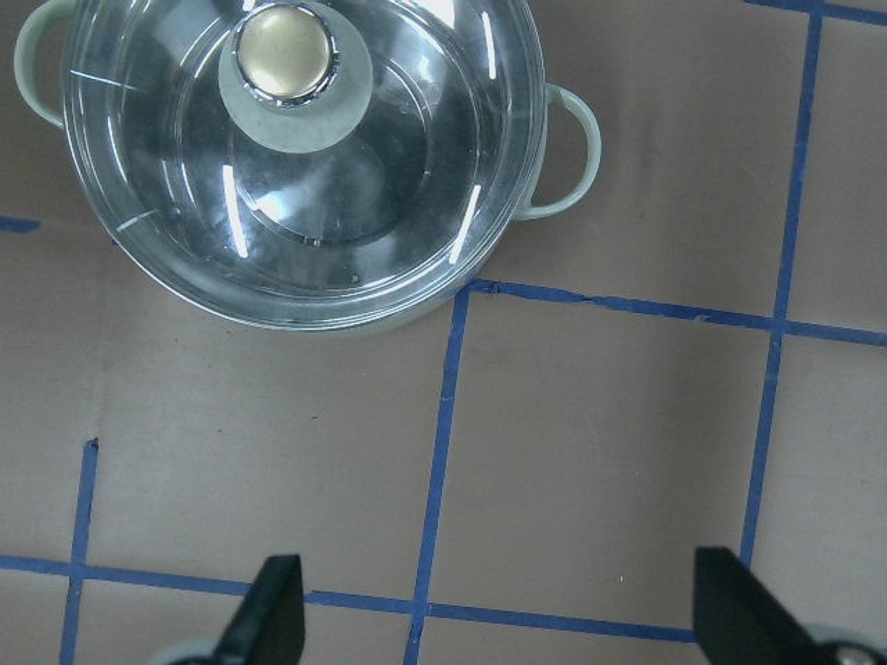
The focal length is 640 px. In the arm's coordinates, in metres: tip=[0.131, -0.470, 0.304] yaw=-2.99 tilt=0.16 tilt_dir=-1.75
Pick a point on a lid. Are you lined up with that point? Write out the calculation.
Lid: pixel (309, 165)
Where the gripper would land: (442, 431)
Gap right in the image: about -0.083 m
Gap up in the image: about 0.176 m
Image right, in the arm's axes = (cos(yaw), sin(yaw)) = (cos(-2.99), sin(-2.99)) = (-0.989, -0.151)
Image up, in the arm's axes = (-sin(yaw), cos(yaw)) = (0.151, -0.989)
Move = gap right * image right + gap up * image up = -0.083 * (-0.989, -0.151) + 0.176 * (0.151, -0.989) = (0.109, -0.162) m
New position = tip + move = (0.131, -0.470) + (0.109, -0.162) = (0.240, -0.632) m
Length of the move = sqrt(0.109^2 + (-0.162)^2) = 0.195 m
Lined up (within 0.02 m)? 0.195 >= 0.02, so no
